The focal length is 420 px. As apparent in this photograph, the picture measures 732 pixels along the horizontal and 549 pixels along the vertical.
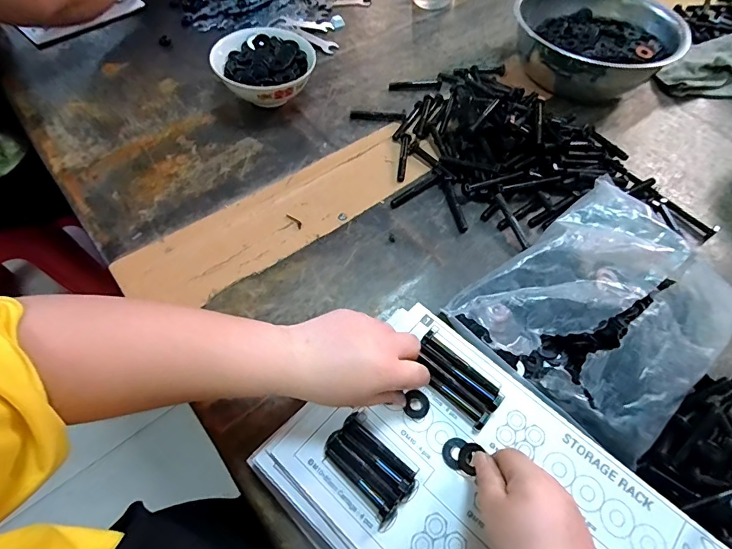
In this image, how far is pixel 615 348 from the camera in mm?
392

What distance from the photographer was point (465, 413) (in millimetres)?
364

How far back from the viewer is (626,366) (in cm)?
38.6

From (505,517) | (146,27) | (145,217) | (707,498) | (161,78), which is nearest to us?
(505,517)

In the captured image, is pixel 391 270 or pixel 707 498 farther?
pixel 391 270

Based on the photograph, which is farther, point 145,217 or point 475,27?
point 475,27

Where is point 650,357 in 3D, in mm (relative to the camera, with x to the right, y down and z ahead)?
(262, 76, 387)

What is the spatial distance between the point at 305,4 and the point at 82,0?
13.99 inches

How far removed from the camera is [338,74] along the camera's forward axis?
26.25 inches

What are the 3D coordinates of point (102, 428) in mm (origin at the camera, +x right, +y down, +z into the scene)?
(-635, 371, 1013)

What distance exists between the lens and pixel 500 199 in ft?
1.678

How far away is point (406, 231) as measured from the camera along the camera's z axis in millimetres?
505

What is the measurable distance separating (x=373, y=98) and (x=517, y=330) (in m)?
0.419

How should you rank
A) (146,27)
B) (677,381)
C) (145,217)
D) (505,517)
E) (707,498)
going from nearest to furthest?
(505,517) → (707,498) → (677,381) → (145,217) → (146,27)

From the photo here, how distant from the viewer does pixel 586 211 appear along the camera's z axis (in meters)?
0.471

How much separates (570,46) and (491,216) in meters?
0.352

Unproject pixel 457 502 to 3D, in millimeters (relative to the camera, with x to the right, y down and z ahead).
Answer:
(72, 178, 328)

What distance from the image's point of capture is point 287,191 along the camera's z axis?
0.530 metres

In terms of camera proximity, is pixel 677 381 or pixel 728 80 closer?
pixel 677 381

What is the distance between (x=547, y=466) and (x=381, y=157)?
409 millimetres

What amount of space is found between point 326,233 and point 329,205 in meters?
0.043

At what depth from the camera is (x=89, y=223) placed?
0.496 m

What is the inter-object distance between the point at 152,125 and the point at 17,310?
0.428 metres
